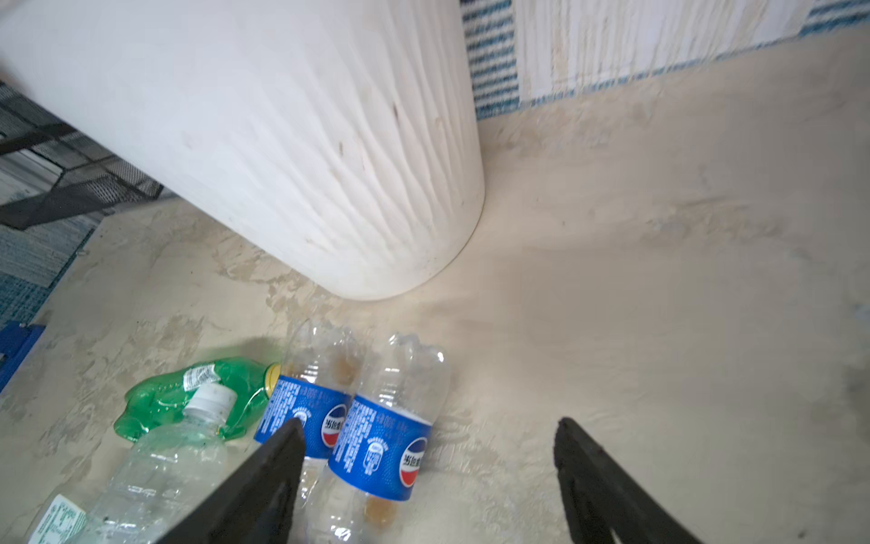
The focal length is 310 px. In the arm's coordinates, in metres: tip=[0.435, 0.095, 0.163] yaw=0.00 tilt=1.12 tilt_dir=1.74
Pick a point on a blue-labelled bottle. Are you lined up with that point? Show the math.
Blue-labelled bottle: pixel (367, 480)
Where the gripper would land if lowered straight down: (496, 474)
Offset right in the picture ~ -0.067 m
Offset up in the picture ~ -0.004 m
Picture right, in the arm's axes = (cos(yaw), sin(yaw)) = (cos(0.00), sin(0.00)) = (1.000, 0.000)
Picture up, in the arm's axes = (-sin(yaw), cos(yaw)) = (0.000, 1.000)
Move = offset right * picture right + offset up * picture up = -0.067 * (1.000, 0.000) + (-0.004) * (0.000, 1.000) = (-0.067, -0.004) m
Goal = tip + move = (0.435, 0.095) + (-0.067, -0.004) = (0.368, 0.091) m
Length of the move = sqrt((-0.067)**2 + (-0.004)**2) = 0.067 m
Lined up (within 0.02 m)? 0.067 >= 0.02, so no
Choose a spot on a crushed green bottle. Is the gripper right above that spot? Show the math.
Crushed green bottle: pixel (158, 397)
Where the gripper would land if lowered straight down: (496, 474)
Offset right in the picture ~ -0.286 m
Offset up in the picture ~ 0.060 m
Picture right, in the arm's axes = (cos(yaw), sin(yaw)) = (cos(0.00), sin(0.00)) = (1.000, 0.000)
Picture up, in the arm's axes = (-sin(yaw), cos(yaw)) = (0.000, 1.000)
Move = offset right * picture right + offset up * picture up = -0.286 * (1.000, 0.000) + 0.060 * (0.000, 1.000) = (-0.286, 0.060) m
Goal = tip + move = (0.435, 0.095) + (-0.286, 0.060) = (0.149, 0.155) m
Length of the move = sqrt((-0.286)**2 + 0.060**2) = 0.292 m
Lined up (within 0.02 m)? 0.292 >= 0.02, so no
